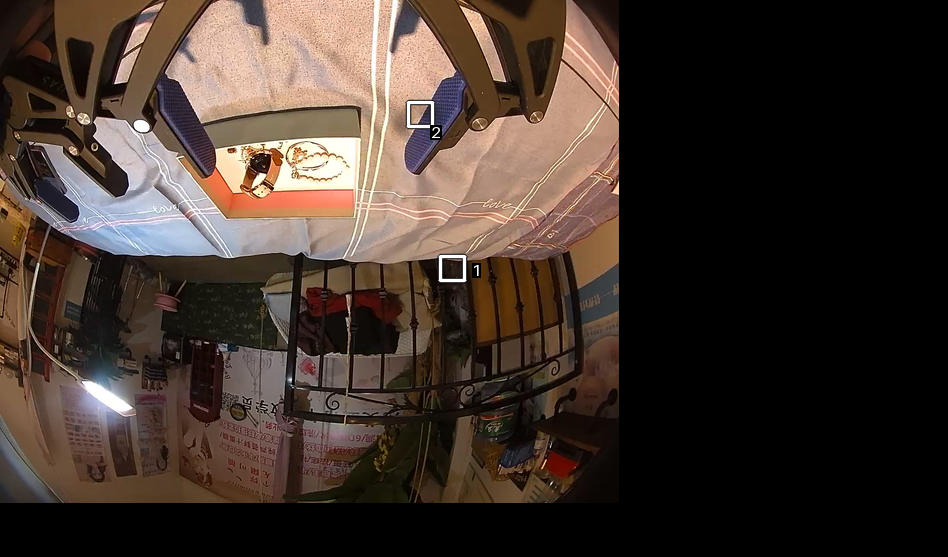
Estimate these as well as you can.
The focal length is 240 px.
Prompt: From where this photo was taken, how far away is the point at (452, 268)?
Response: 1.691 m

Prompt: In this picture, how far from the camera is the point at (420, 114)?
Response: 0.202 m

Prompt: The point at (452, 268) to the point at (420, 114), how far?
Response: 1.856 m

